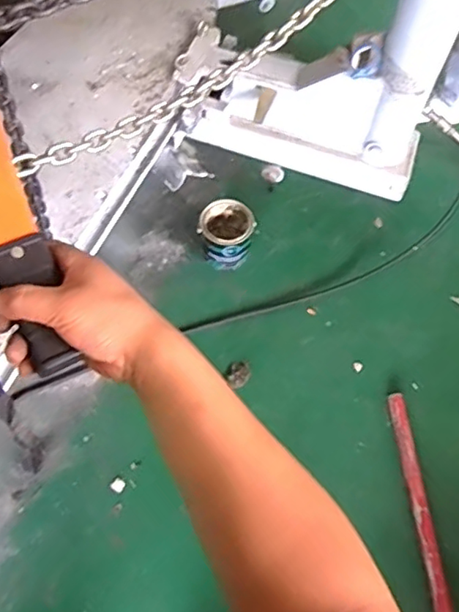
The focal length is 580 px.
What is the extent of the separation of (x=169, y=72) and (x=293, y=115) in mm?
347

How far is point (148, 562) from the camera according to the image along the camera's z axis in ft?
4.75

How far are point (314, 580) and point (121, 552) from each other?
1194mm

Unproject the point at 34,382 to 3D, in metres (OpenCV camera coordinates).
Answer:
(-0.525, 0.198, 1.598)

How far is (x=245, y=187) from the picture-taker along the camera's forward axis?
195.0 cm

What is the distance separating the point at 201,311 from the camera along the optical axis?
5.657ft

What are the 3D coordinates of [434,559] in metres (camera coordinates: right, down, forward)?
(0.475, 0.579, 1.441)

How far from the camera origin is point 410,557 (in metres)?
1.45

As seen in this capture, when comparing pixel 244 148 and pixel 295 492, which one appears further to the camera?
pixel 244 148

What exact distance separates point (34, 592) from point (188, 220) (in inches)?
42.73

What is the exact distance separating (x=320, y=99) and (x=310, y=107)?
0.04m

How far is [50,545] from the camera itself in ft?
4.79

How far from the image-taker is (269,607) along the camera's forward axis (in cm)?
38.9

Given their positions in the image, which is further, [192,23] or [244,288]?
[244,288]

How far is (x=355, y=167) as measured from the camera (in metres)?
1.55

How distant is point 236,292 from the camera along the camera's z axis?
1.76 meters

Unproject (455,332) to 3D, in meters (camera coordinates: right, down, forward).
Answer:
(0.656, 0.070, 1.719)

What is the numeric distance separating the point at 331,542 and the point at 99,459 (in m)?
1.23

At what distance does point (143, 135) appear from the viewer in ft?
4.46

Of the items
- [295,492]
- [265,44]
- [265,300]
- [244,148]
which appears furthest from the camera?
[265,300]

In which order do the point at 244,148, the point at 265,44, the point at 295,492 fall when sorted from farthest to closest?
the point at 244,148
the point at 265,44
the point at 295,492

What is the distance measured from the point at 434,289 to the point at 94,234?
1033mm
